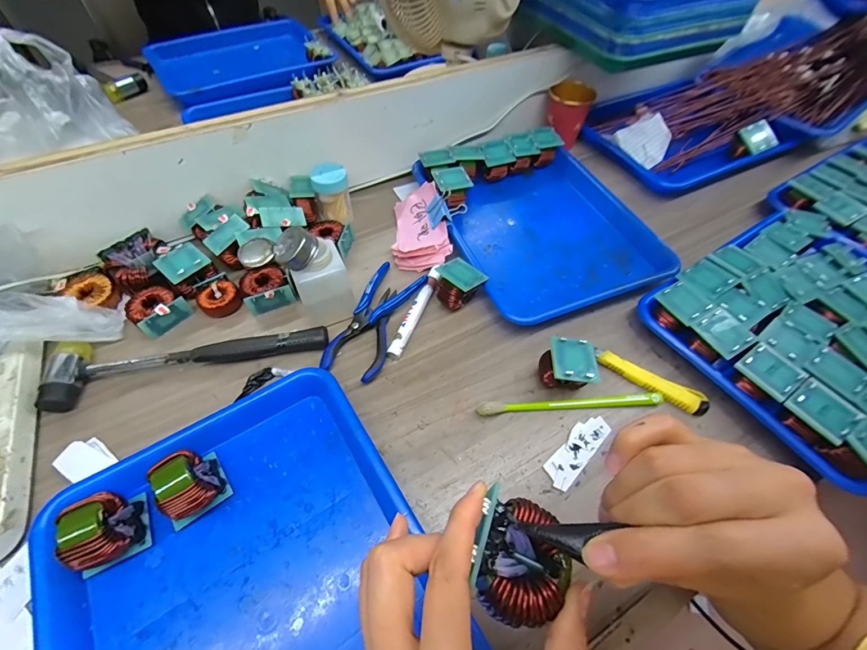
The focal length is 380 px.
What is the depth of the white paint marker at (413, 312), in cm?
43.9
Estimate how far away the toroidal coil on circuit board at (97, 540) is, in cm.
28.4
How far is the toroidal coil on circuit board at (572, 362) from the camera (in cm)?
37.9
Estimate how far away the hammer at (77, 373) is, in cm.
39.5
